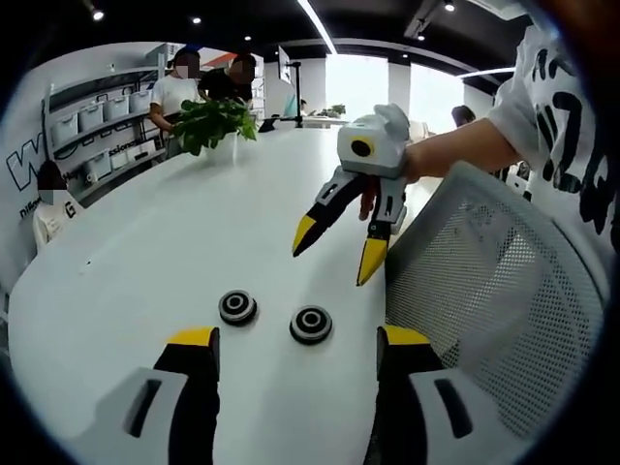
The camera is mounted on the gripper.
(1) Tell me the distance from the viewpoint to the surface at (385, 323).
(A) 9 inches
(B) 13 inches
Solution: A
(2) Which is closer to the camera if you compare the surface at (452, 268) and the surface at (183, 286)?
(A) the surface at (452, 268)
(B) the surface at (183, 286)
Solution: A
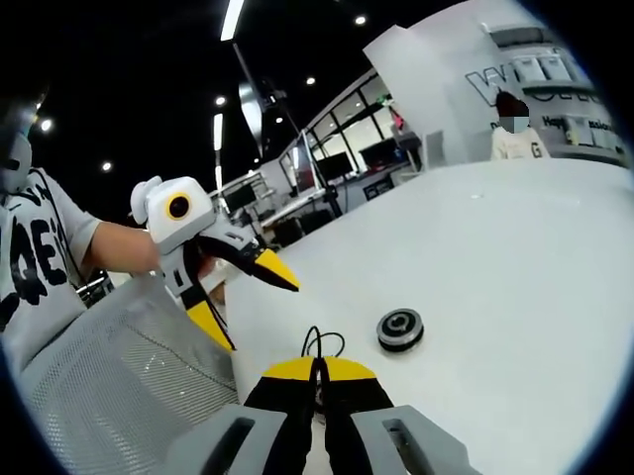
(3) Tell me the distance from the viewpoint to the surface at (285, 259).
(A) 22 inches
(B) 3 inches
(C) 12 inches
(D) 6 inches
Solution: A
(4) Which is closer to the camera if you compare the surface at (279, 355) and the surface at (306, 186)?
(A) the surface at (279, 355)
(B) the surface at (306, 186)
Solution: A
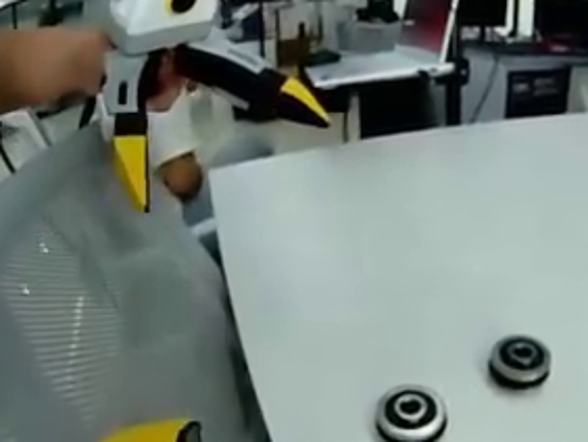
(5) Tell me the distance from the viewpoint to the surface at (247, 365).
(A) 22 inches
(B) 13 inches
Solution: B
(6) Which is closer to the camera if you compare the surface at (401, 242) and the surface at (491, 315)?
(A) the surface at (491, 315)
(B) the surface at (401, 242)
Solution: A
